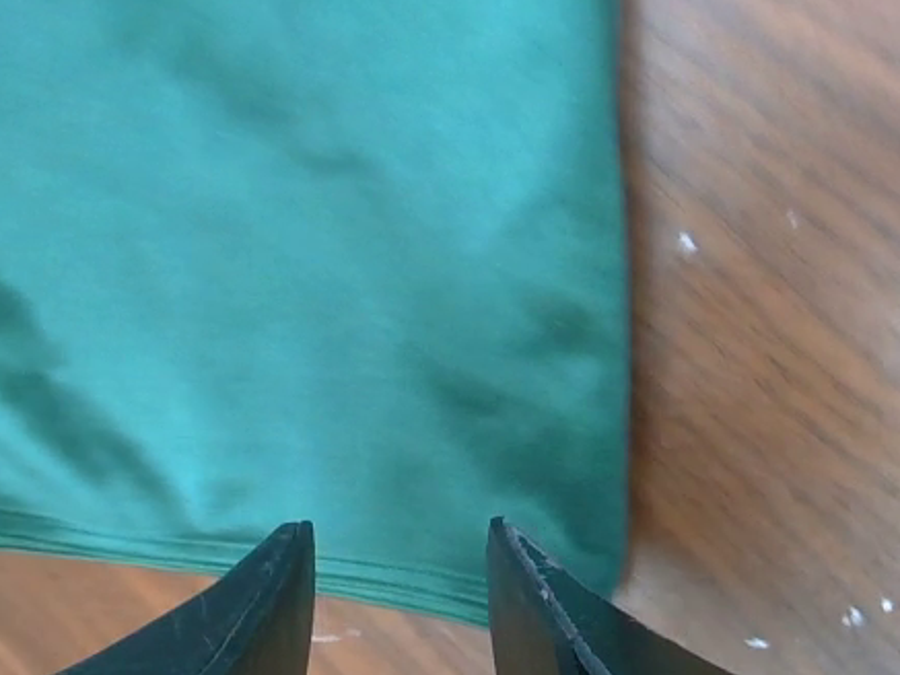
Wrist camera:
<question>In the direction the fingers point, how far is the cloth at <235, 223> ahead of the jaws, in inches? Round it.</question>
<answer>Approx. 4 inches.</answer>
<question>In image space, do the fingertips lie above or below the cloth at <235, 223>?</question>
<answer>Below.</answer>
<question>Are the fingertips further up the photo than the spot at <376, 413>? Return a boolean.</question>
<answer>False.</answer>
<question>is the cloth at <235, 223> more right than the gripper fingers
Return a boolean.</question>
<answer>False</answer>
